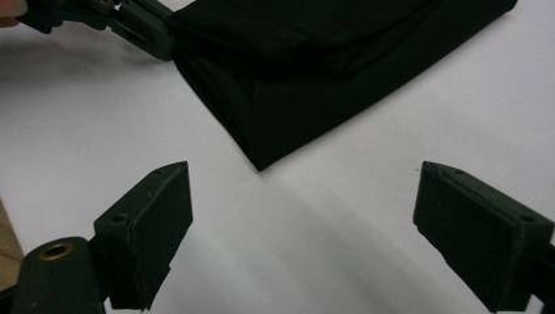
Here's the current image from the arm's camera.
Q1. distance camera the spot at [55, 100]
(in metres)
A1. 0.184 metres

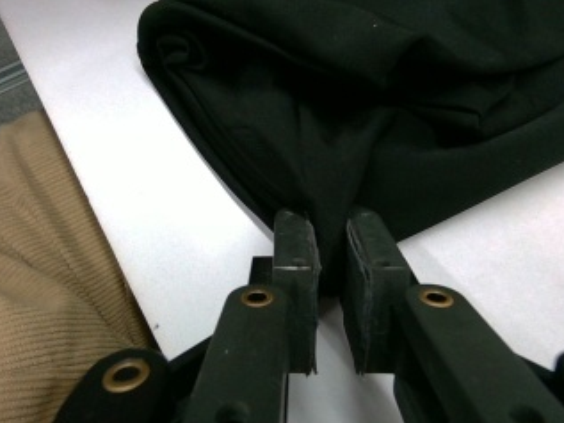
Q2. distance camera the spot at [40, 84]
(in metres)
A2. 0.156 metres

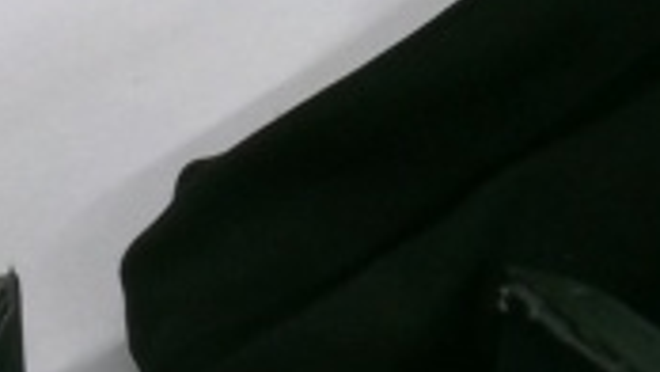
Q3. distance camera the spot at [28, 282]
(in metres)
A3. 0.123 metres

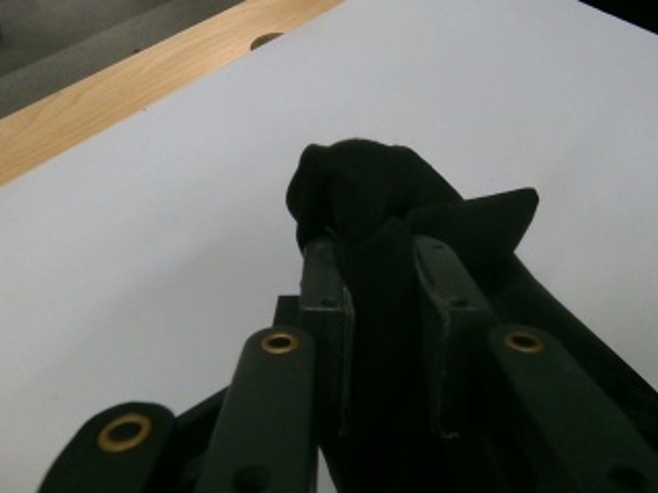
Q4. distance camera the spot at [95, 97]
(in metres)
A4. 0.382 metres

